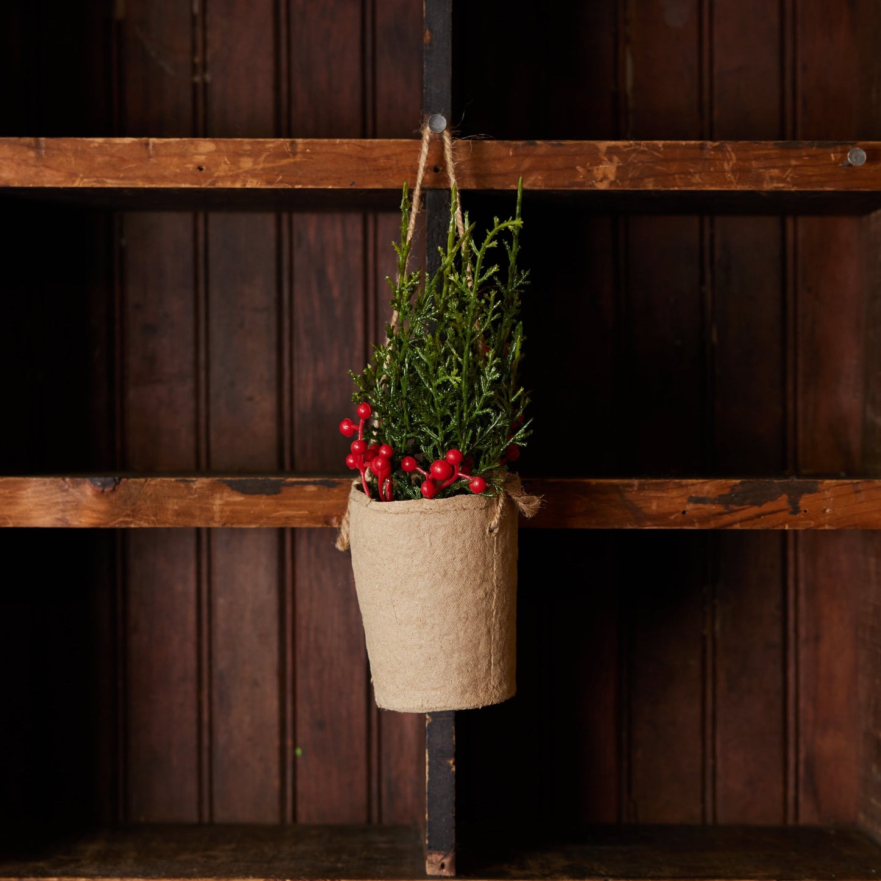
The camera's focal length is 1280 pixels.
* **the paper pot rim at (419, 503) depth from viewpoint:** 0.74 metres
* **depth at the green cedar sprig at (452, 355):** 0.76 metres
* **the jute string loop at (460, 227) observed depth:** 0.79 metres
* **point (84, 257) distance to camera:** 1.00 metres
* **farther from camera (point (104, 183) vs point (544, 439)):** point (544, 439)
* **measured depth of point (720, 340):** 1.01 metres
